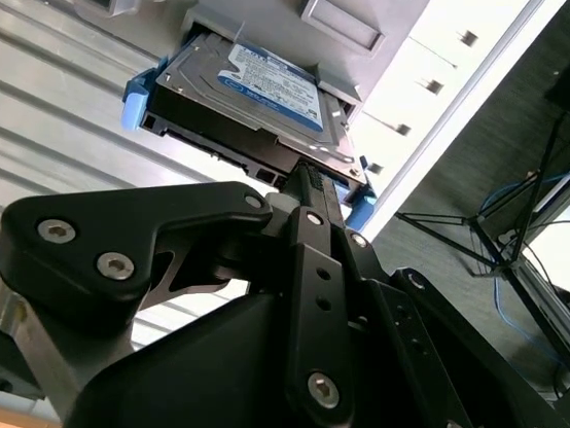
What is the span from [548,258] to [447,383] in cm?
145.9

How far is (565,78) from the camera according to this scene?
43.50 inches

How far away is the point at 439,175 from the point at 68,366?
1.343 m

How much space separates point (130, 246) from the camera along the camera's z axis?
0.078 m

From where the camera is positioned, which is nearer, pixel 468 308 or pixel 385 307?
pixel 385 307

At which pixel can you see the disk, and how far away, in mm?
(261, 87), 215 mm

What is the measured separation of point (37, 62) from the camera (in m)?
0.304

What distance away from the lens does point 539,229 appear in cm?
122.6

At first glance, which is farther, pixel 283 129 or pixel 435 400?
pixel 283 129

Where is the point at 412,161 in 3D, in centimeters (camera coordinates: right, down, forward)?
(11.0, -4.6, 35.3)

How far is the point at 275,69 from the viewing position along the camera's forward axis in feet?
0.841

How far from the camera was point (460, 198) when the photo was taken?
1.339 metres

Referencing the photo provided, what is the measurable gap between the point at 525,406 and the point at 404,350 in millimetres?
29

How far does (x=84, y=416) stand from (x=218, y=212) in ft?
0.186

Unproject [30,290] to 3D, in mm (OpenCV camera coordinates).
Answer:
(-45, 13, 70)

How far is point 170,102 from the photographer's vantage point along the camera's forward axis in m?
0.165

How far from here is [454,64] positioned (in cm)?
30.8

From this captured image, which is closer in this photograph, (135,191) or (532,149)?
(135,191)
